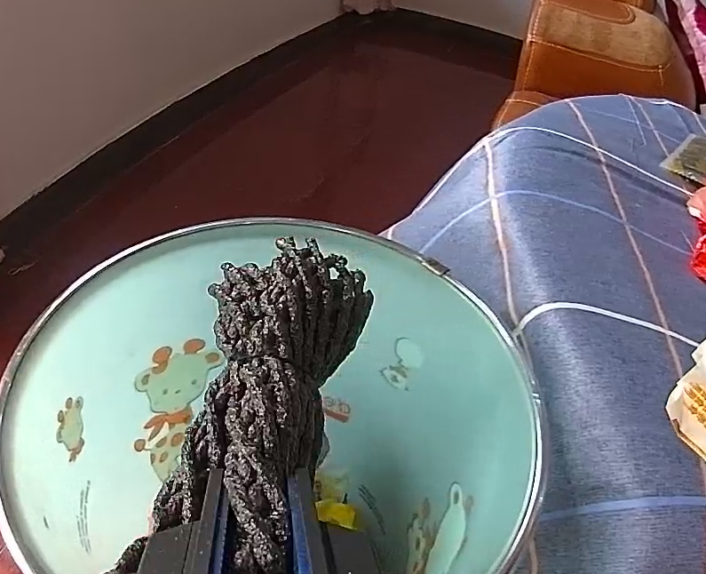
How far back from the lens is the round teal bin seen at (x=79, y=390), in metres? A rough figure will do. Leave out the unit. 0.24
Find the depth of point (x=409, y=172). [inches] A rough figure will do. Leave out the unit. 62
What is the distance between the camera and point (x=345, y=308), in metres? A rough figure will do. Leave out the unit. 0.16
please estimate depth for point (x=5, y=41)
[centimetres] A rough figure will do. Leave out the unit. 88
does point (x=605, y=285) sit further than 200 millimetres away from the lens yes
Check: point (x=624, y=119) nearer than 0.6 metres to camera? yes
